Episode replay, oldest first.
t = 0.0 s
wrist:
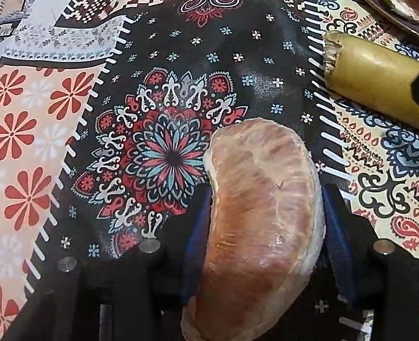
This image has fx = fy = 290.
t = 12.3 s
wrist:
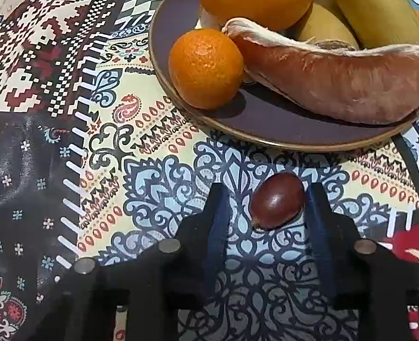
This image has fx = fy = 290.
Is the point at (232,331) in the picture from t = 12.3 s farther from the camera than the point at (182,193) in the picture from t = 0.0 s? no
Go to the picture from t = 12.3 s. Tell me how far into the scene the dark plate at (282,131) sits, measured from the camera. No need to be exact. 13 centimetres
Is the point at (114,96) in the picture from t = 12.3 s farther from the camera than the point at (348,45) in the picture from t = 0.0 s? yes
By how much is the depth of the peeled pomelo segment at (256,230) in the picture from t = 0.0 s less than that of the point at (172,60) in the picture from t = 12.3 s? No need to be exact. 2 centimetres
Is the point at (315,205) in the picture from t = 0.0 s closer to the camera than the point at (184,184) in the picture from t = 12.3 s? yes
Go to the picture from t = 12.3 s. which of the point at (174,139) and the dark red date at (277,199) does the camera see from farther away the point at (174,139)
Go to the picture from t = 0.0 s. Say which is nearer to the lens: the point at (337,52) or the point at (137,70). the point at (337,52)
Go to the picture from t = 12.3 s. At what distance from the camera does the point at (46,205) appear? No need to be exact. 13 centimetres
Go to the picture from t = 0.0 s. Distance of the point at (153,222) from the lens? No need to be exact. 13 centimetres
